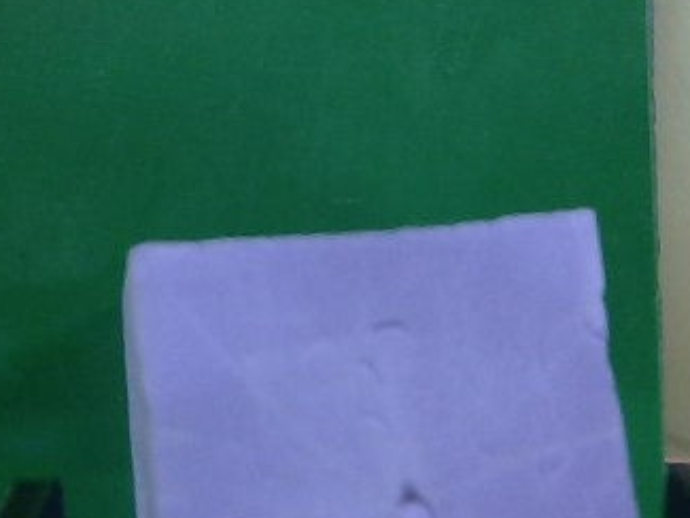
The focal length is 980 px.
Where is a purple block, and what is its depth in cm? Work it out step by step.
Location: (381, 461)
Edge pixels: (136, 468), (623, 430)
Size in the image = √((623 - 136)² + (468 - 430)²) = 488 px
True size ≈ 6.7 cm
Distance from the camera = focal length · true size / size in the image = 980 · 6.7 / 488 = 13.5 cm
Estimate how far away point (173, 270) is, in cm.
13.2
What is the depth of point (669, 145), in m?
0.283
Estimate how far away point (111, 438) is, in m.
0.168
